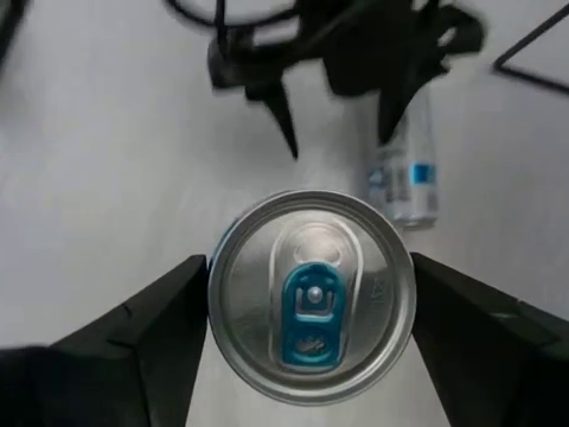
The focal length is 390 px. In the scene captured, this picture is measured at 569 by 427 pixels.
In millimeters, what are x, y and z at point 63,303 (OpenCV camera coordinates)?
(-188, 76, 314)

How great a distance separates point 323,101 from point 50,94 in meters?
0.254

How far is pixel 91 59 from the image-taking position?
0.349 m

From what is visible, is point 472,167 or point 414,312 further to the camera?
point 472,167

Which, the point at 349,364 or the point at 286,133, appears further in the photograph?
the point at 286,133

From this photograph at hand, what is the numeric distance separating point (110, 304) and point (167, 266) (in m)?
0.057

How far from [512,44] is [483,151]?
5.01 inches

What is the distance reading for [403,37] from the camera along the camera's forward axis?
0.215 metres

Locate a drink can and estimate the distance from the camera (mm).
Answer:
(217, 295), 94 mm

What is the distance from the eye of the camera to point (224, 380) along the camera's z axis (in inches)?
12.84

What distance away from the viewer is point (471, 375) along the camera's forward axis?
3.04 inches

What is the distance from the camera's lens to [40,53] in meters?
0.342

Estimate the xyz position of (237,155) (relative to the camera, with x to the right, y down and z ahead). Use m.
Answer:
(-0.044, -0.054, 0.357)

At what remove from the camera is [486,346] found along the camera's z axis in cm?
7.2

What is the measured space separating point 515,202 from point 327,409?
0.892ft

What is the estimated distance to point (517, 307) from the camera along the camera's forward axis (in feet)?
0.242

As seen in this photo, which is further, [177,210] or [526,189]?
[526,189]

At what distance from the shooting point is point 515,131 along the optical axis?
405 millimetres
